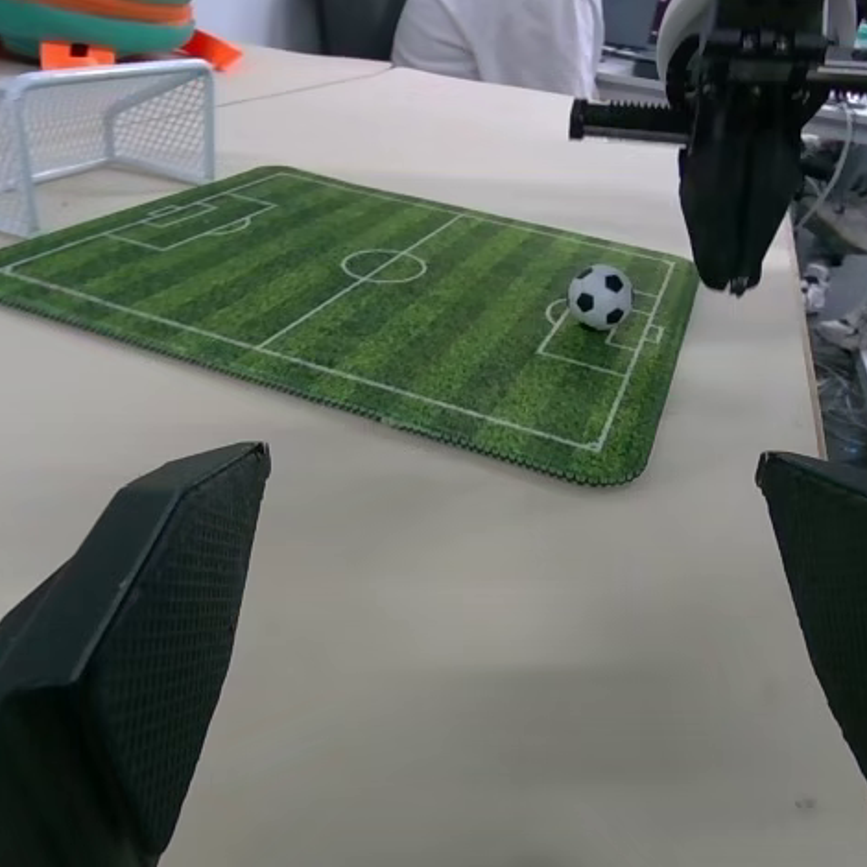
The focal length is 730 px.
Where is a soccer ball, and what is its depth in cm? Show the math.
Position in the image: (600, 290)
Endpoints: (577, 320), (623, 275)
Size in pixels = sqrt((623 - 577)**2 + (320 - 275)**2) = 64 px
True size ~ 2.2 cm
Depth = focal length * true size / size in pixels = 730 * 2.2 / 64 = 25.1 cm
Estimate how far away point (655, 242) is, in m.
0.36
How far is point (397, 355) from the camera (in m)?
0.23
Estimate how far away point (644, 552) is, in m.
0.16
